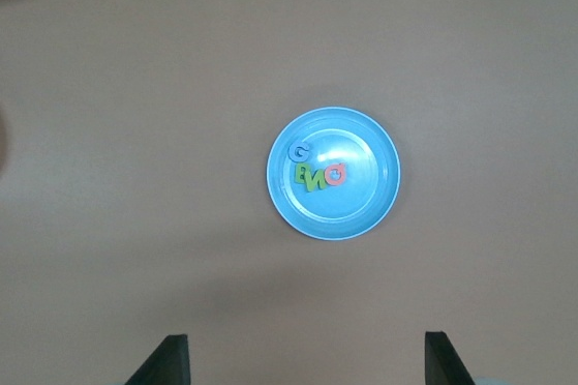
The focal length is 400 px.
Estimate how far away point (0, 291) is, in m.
0.623
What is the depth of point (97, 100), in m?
0.607
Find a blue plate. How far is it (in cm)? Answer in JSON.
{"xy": [334, 161], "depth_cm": 61.2}
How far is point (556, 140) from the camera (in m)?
0.618
